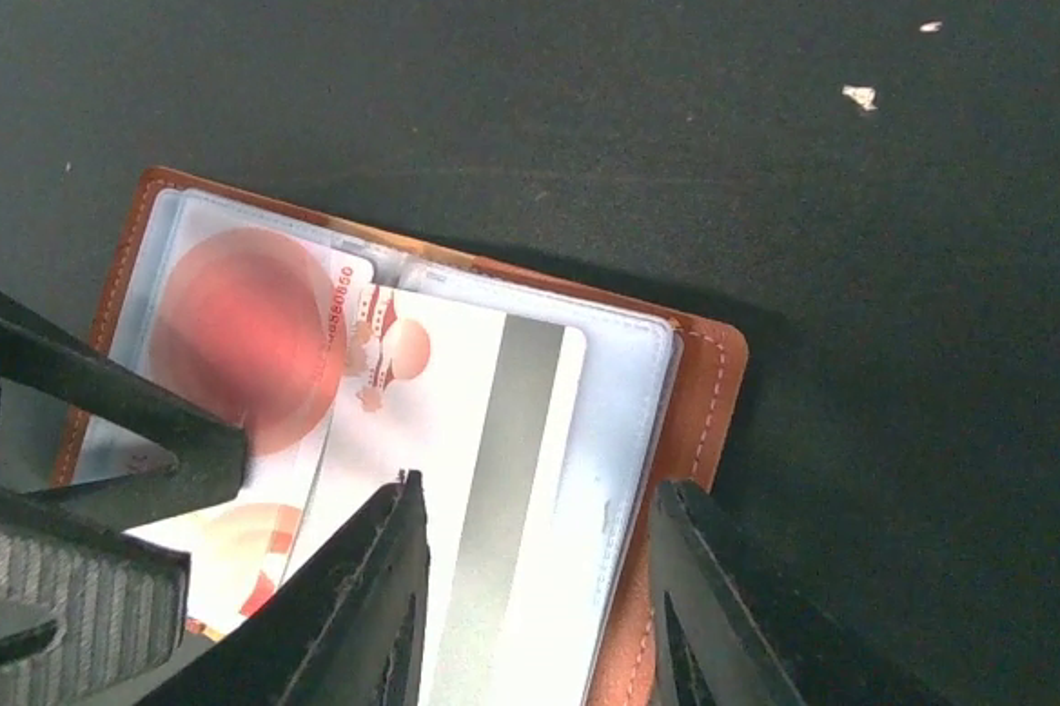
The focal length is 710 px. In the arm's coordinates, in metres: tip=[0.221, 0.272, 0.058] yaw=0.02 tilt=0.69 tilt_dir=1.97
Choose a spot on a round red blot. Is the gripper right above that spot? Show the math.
Round red blot: at (240, 343)
Where the gripper would land: (594, 490)
Error right in the image ≈ -0.082 m
Error up in the image ≈ 0.029 m
Image right, in the arm's axes = (cos(yaw), sin(yaw)) = (cos(0.02), sin(0.02)) = (1.000, 0.020)
Image up, in the arm's axes = (-sin(yaw), cos(yaw)) = (-0.020, 1.000)
Move = error right * image right + error up * image up = -0.082 * (1.000, 0.020) + 0.029 * (-0.020, 1.000) = (-0.083, 0.027) m
New position = tip + move = (0.221, 0.272) + (-0.083, 0.027) = (0.138, 0.299) m
Length of the move = sqrt((-0.083)^2 + 0.027^2) = 0.087 m
Lined up (within 0.02 m)? 0.087 >= 0.02, so no
